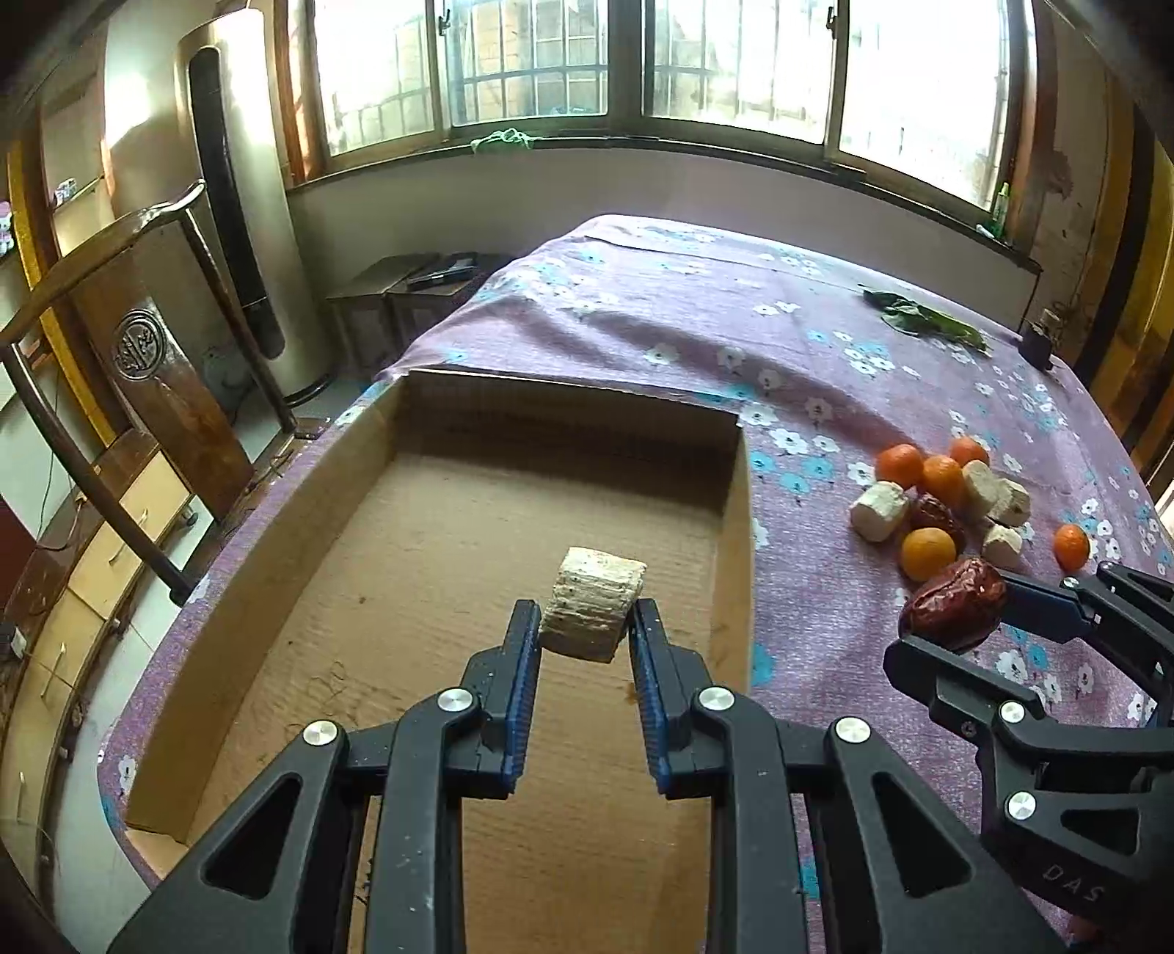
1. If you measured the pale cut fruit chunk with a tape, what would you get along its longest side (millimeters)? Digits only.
28
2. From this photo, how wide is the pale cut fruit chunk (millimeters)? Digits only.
19
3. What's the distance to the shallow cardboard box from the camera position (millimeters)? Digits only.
209
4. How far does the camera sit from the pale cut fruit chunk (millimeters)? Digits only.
106
